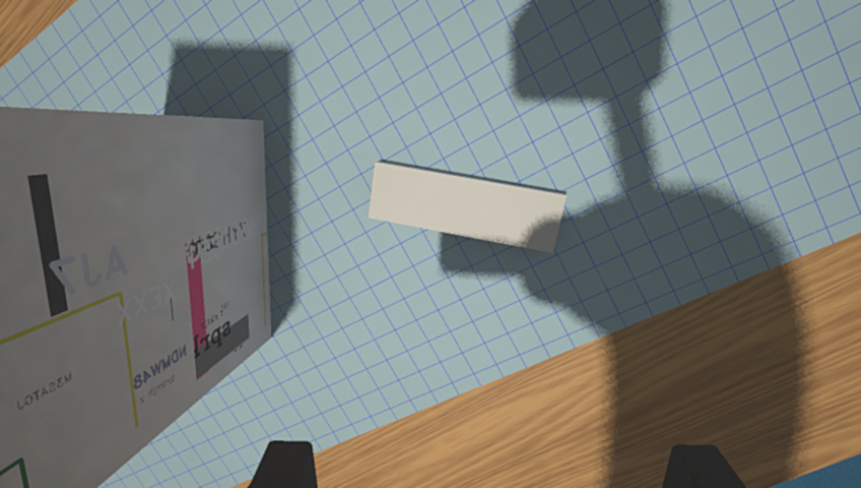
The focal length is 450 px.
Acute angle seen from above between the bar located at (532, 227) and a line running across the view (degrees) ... 9
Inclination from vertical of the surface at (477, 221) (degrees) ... 90
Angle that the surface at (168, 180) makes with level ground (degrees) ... 90
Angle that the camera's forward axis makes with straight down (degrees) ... 17
